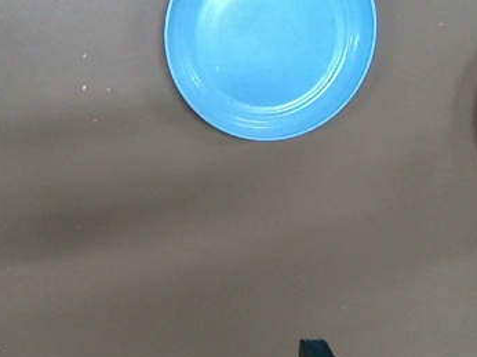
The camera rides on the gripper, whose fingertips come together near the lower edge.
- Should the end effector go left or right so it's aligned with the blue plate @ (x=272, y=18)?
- Right.
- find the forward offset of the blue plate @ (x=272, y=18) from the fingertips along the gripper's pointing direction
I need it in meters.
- Around 0.350 meters.
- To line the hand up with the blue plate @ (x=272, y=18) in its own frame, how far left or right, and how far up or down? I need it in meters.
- Right: 0.099 meters, up: 0.154 meters.
